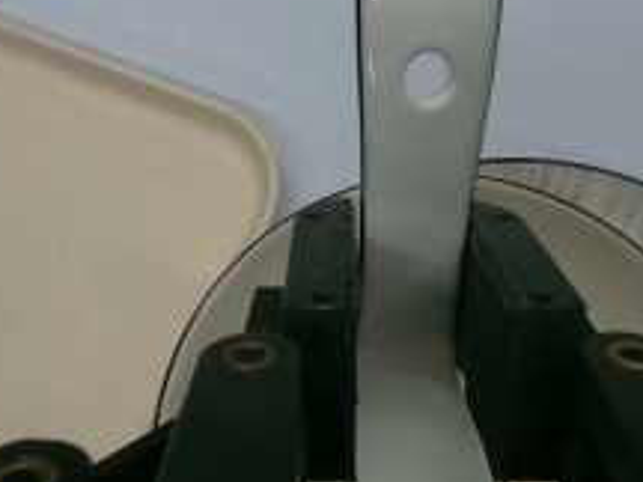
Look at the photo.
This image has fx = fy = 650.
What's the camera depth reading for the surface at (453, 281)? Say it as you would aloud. Ninety-two millimetres
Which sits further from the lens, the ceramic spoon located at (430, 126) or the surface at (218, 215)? The surface at (218, 215)
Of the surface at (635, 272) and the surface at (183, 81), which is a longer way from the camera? The surface at (183, 81)
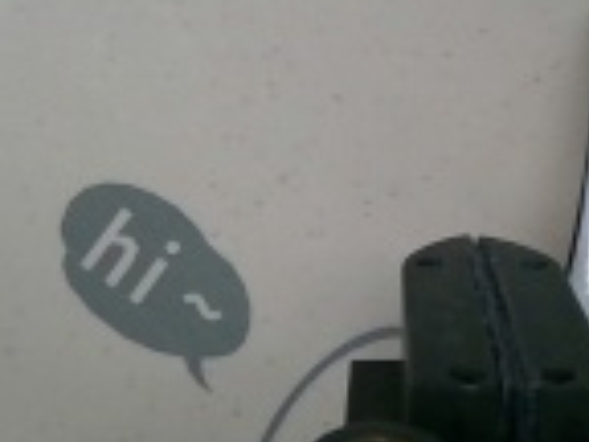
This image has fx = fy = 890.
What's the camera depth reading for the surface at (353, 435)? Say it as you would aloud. Seventy-two millimetres
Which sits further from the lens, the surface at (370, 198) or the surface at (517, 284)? The surface at (370, 198)
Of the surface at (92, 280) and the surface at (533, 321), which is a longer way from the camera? The surface at (92, 280)
